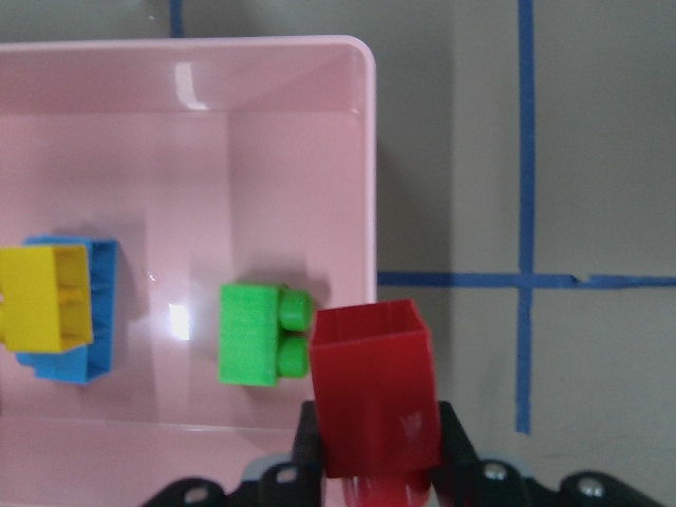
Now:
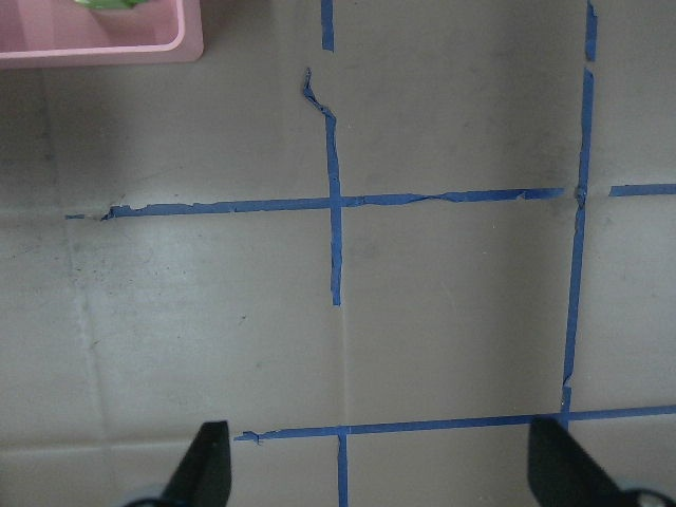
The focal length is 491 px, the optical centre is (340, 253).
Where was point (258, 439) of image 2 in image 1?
out of view
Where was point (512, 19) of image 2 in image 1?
out of view
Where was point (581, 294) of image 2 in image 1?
out of view
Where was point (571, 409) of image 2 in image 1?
out of view
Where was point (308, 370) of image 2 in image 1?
out of view
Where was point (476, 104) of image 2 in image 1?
out of view
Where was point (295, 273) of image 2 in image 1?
out of view
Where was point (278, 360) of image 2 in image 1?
out of view
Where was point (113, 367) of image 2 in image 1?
out of view
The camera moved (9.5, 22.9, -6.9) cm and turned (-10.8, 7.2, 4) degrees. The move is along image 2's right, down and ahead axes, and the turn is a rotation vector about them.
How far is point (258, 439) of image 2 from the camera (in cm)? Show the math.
In image 1: out of view, so can't triangulate
Depth ≈ 51.8 cm
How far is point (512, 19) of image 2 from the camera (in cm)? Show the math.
In image 1: out of view, so can't triangulate
Depth ≈ 43.8 cm
